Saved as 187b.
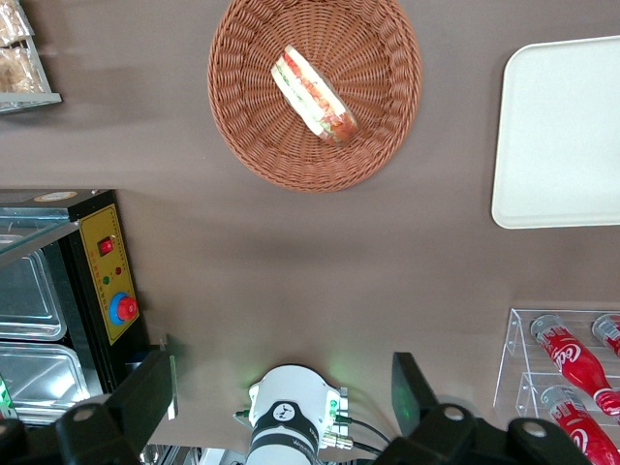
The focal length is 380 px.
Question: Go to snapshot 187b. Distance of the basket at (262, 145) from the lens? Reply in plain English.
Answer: The range from the camera to the basket at (262, 145) is 581 mm.

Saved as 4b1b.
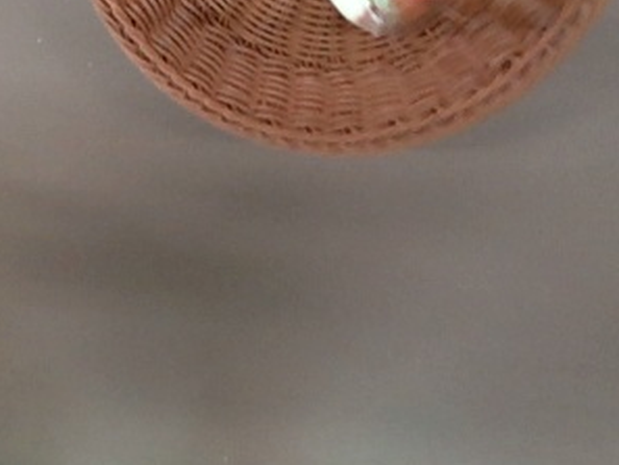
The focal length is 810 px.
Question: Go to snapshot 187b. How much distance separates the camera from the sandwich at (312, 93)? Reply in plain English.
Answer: The distance between the camera and the sandwich at (312, 93) comes out to 474 mm.

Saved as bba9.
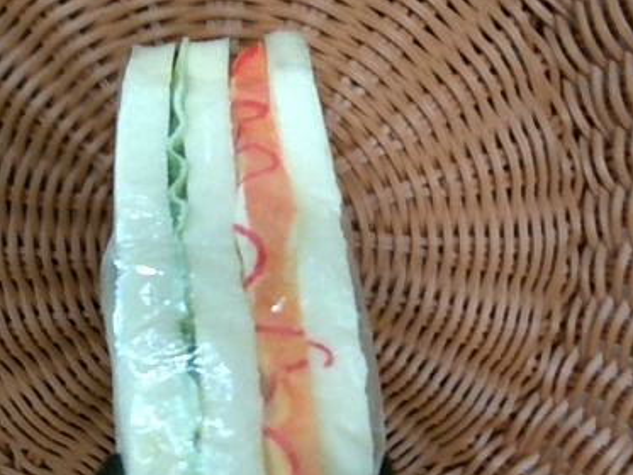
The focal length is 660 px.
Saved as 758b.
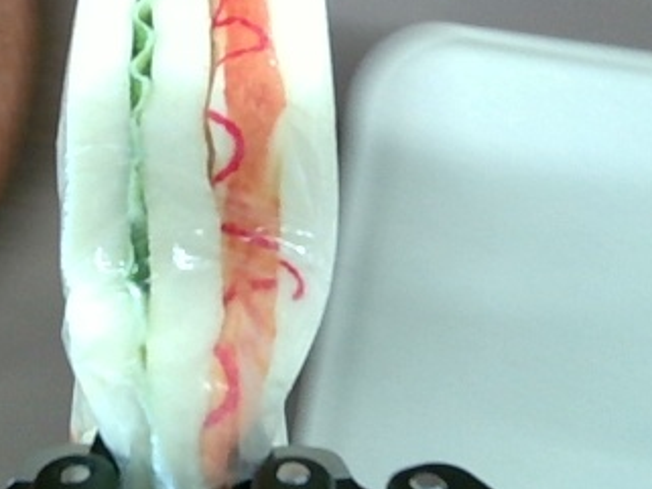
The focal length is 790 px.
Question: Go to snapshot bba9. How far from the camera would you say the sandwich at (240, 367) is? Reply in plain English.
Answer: Measured from the camera, the sandwich at (240, 367) is 135 mm away.

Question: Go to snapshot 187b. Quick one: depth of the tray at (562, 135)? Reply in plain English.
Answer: The distance between the camera and the tray at (562, 135) comes out to 545 mm.

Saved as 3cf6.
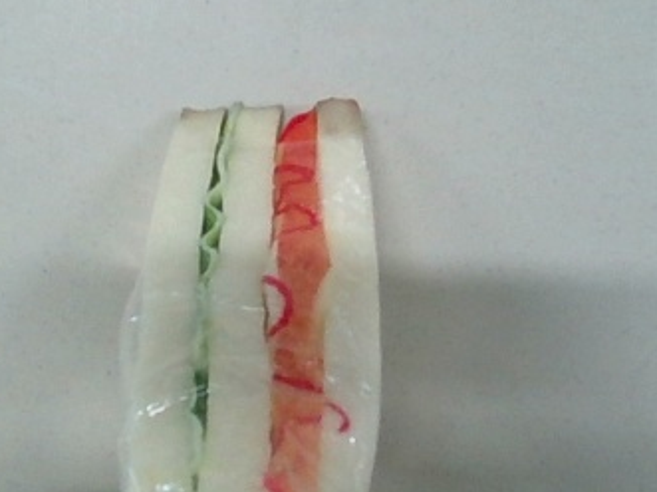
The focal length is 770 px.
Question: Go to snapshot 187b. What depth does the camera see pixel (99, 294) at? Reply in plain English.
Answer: In camera coordinates, pixel (99, 294) has a depth of 607 mm.

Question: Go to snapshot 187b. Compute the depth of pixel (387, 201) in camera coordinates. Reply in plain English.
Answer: Pixel (387, 201) sits 611 mm from the camera.

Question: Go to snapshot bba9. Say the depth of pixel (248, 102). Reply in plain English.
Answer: From the look of it, pixel (248, 102) is 162 mm from the camera.

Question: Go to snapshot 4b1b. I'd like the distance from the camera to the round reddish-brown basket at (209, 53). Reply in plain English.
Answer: Relative to the camera, the round reddish-brown basket at (209, 53) sits at a depth of 477 mm.

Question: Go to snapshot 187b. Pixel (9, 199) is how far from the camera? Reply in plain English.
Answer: The camera is separated from pixel (9, 199) by 603 mm.

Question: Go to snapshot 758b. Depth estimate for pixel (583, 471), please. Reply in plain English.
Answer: From where the picture was taken, pixel (583, 471) is about 358 mm away.

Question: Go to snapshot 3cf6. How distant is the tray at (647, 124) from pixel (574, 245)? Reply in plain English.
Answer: The 3D distance between pixel (574, 245) and the tray at (647, 124) comes to 36 mm.

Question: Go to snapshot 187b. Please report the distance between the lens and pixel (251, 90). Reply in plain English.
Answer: Pixel (251, 90) appears at a camera distance of 558 mm.

